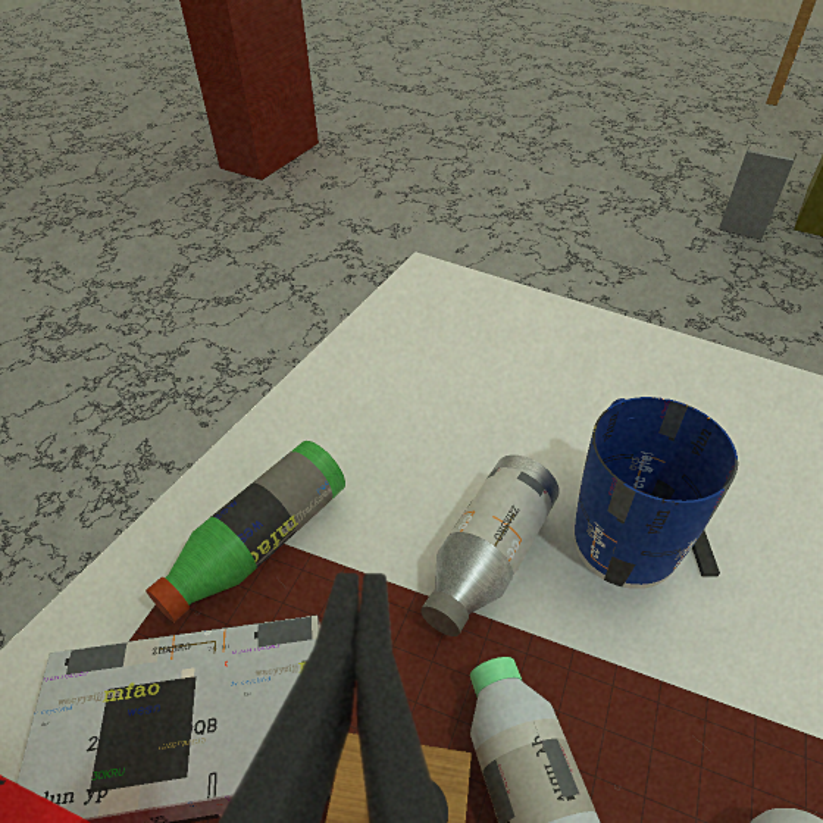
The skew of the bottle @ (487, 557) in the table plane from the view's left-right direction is 58 deg.
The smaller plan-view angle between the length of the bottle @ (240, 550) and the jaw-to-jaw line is 51 deg.
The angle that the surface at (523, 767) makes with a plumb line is 73 deg.
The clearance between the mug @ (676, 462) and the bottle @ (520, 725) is 10.3 cm.
